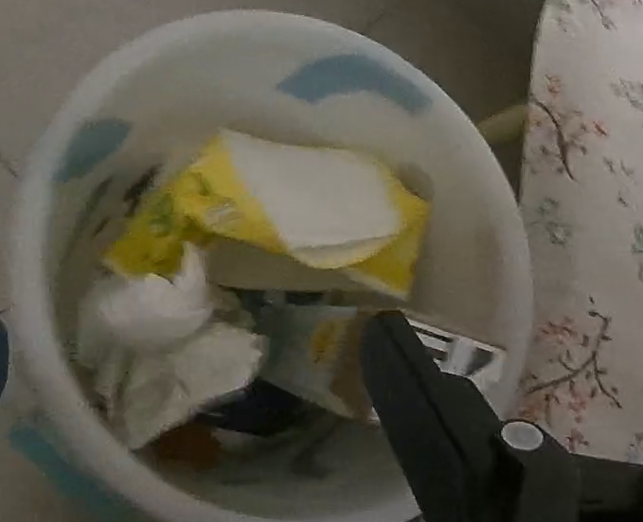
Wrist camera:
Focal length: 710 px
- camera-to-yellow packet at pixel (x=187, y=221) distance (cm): 19.8
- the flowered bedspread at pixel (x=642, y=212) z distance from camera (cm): 24.3
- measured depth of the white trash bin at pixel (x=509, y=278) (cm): 21.9
